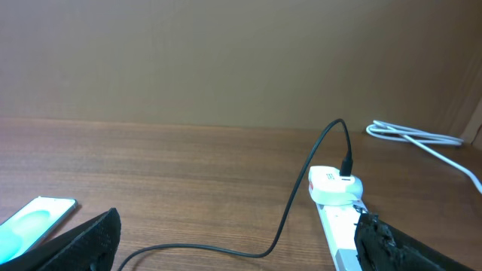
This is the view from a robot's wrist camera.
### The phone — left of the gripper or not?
Yes

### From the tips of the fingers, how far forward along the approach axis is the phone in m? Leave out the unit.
0.157

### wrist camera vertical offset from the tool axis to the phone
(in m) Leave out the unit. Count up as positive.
-0.167

